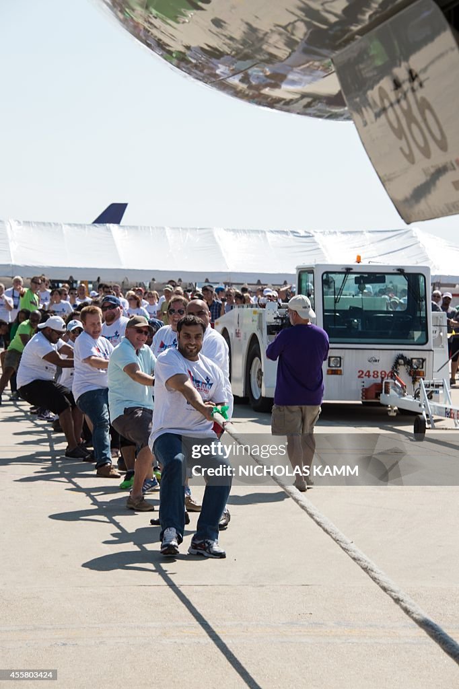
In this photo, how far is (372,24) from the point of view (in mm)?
2342

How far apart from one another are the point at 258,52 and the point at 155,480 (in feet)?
19.8

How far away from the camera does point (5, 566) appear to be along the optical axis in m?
5.59

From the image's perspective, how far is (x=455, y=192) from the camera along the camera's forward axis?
238cm

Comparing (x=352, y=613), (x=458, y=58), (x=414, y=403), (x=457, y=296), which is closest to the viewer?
(x=458, y=58)

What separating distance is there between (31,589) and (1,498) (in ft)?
8.69

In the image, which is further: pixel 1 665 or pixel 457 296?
pixel 457 296

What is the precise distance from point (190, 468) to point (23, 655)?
2.27 m

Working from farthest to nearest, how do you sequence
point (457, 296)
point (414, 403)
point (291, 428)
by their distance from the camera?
point (457, 296) > point (414, 403) > point (291, 428)

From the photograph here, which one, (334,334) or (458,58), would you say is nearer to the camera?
(458,58)

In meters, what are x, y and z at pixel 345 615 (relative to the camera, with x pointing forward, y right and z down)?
(4.79, 0.58, 1.36)

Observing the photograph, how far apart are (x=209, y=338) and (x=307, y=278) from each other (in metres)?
6.75

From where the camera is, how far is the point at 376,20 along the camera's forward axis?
232 centimetres

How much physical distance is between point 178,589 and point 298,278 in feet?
30.5

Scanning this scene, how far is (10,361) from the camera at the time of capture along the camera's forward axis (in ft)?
45.2

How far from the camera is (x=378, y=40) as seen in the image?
93.0 inches

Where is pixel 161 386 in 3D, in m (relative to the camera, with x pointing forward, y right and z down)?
(6.27, -0.45, 0.28)

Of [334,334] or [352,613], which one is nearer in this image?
[352,613]

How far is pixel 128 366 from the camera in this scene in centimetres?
784

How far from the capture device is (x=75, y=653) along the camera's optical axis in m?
4.14

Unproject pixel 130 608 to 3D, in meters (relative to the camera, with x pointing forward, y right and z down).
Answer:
(4.85, -0.50, 1.35)

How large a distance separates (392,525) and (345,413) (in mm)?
7558

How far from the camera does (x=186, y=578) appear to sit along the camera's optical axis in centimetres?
551
